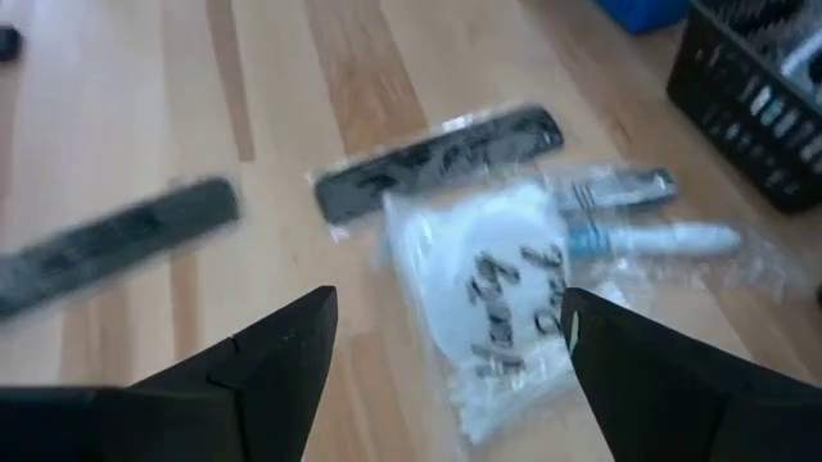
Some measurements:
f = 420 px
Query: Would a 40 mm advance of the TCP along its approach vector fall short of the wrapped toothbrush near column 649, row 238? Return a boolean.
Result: True
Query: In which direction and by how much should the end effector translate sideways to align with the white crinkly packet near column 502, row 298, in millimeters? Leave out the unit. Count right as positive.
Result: 21
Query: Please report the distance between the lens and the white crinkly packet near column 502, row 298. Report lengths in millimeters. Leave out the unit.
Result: 143
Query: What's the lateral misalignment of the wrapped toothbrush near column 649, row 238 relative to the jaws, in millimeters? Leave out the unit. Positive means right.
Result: 91
